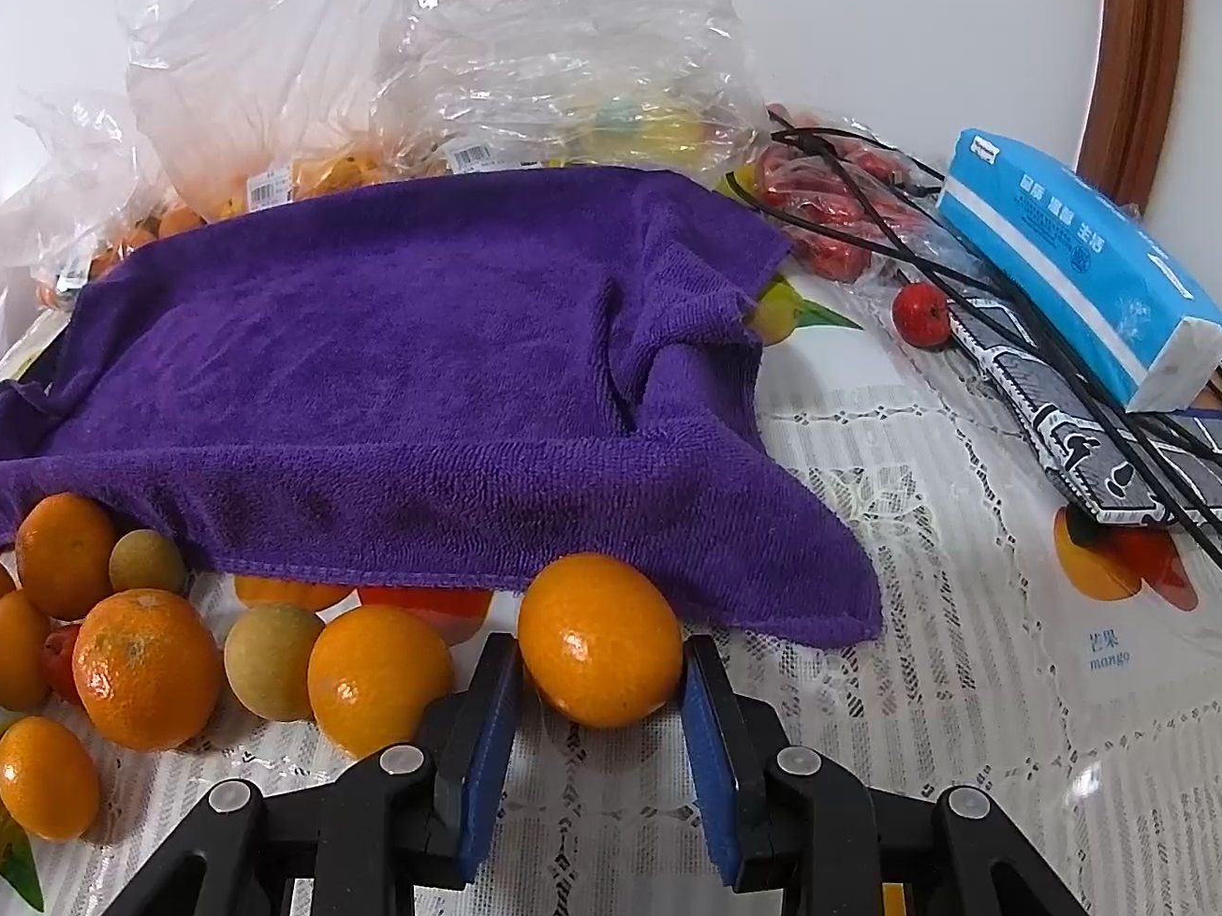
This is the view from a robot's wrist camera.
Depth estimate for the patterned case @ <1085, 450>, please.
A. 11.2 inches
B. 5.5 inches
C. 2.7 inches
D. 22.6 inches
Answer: B. 5.5 inches
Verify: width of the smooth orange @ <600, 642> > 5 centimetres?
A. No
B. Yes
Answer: A. No
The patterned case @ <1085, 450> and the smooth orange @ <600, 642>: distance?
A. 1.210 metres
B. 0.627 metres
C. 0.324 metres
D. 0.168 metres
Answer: D. 0.168 metres
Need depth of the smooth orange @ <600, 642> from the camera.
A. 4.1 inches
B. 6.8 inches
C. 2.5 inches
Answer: A. 4.1 inches
